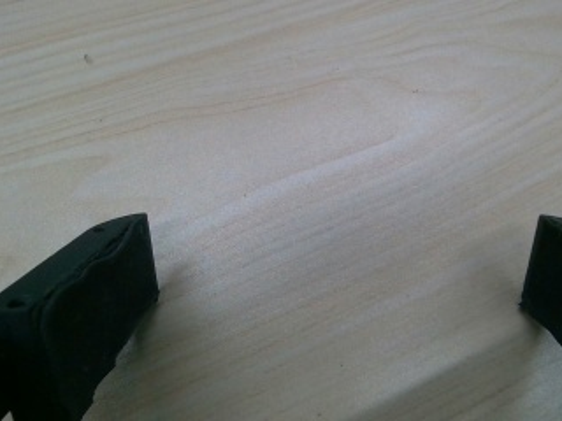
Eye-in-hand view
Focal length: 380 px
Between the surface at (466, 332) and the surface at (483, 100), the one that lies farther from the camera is the surface at (483, 100).
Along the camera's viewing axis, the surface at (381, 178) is 11 cm out.
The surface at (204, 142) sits 12 cm from the camera.
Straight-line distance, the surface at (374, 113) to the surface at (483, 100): 4 cm.
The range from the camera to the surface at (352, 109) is 12 cm.
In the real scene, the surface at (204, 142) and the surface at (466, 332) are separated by 9 cm, point to point.
